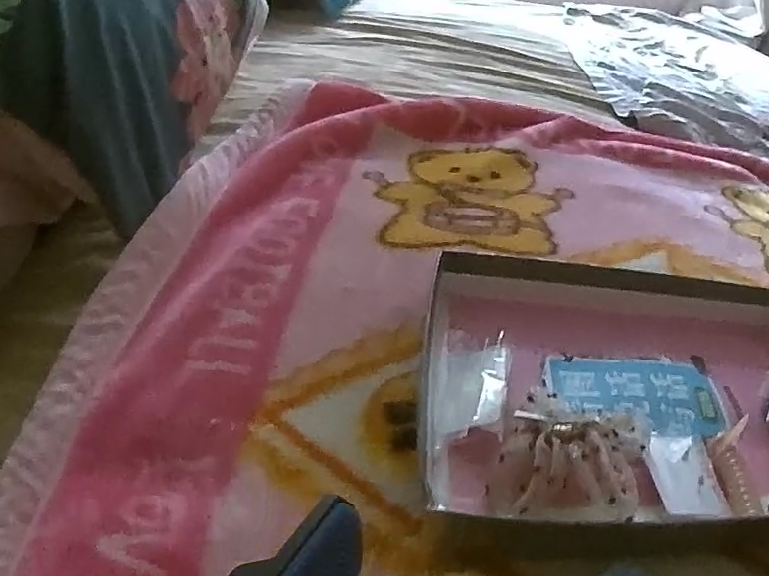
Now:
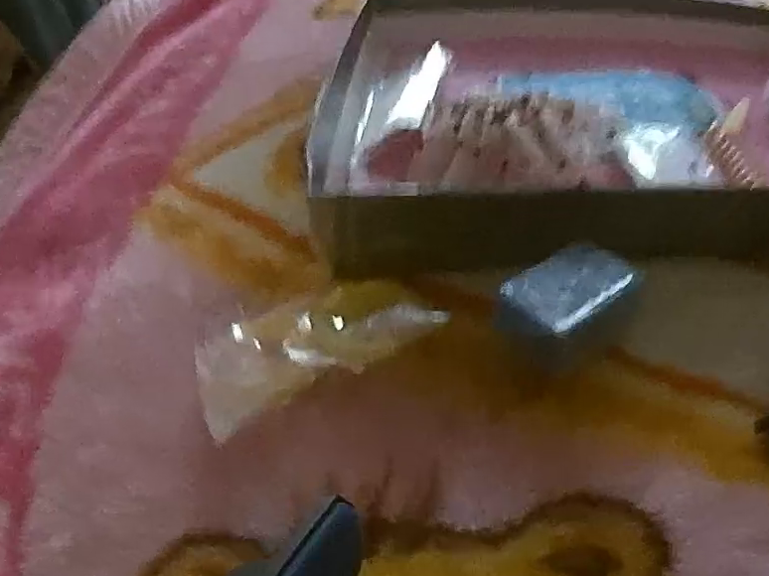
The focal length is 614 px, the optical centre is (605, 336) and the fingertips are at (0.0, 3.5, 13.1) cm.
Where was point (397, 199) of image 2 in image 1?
[496, 520]
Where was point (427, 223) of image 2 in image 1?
[514, 534]
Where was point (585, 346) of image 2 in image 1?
out of view
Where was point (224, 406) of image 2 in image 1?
out of view
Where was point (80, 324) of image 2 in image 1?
[206, 550]
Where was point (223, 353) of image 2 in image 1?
out of view
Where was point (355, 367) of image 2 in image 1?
out of view
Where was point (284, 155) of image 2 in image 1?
[372, 418]
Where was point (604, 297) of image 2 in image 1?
out of view
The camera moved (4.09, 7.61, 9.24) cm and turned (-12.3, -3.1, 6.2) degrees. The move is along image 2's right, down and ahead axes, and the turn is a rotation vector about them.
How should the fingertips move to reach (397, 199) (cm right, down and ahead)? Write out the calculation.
Match in image 1: (496, 520)
Lens distortion: too large to triangulate
Depth ≈ 19.4 cm
Right of the camera ≈ -7.0 cm
Down from the camera ≈ -4.6 cm
Offset = (right, down, depth) − fingertips = (-7.0, -4.6, 19.4) − (0.0, 3.5, 13.1) = (-7.0, -8.1, 6.3) cm
Would the fingertips close on that exact spot? no
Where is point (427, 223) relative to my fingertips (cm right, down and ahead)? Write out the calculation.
Match in image 1: (514, 534)
Lens distortion: too large to triangulate
Depth ≈ 20.5 cm
Right of the camera ≈ -6.2 cm
Down from the camera ≈ -3.9 cm
Offset = (right, down, depth) − fingertips = (-6.2, -3.9, 20.5) − (0.0, 3.5, 13.1) = (-6.2, -7.4, 7.4) cm
Would the fingertips close on that exact spot? no
